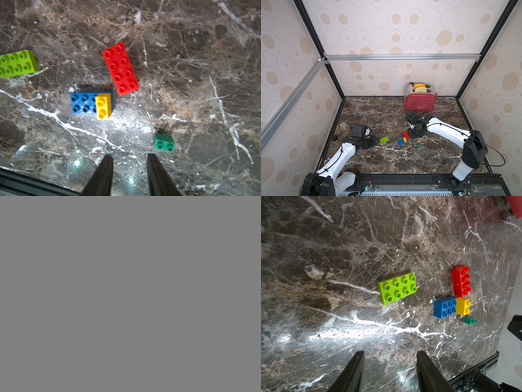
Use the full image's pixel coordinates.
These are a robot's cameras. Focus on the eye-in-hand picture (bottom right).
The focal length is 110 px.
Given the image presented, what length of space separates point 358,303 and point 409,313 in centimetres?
9.6

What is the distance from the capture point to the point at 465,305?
23.1 centimetres

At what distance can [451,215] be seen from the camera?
0.22 metres

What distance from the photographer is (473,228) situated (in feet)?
0.89

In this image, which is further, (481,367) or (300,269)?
(481,367)

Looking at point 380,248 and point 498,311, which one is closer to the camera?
point 380,248

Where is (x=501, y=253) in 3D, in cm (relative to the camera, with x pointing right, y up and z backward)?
(38.8, 13.5, -39.3)

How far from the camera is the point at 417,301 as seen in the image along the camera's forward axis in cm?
20.7

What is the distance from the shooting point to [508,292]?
0.52 m

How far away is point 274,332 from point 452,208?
1.066 ft

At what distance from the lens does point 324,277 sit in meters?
0.12

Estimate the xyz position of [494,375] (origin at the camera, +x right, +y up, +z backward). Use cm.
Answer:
(60.1, -44.8, -64.5)

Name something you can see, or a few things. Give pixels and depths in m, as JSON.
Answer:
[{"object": "long lime-green studded plastic brick", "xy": [397, 288], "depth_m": 0.166}]

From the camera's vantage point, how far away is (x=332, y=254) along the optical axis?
4.82 inches

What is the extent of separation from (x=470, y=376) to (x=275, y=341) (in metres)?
0.55

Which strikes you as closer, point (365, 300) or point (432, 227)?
point (365, 300)

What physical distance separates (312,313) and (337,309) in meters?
0.03

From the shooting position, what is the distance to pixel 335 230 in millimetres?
120
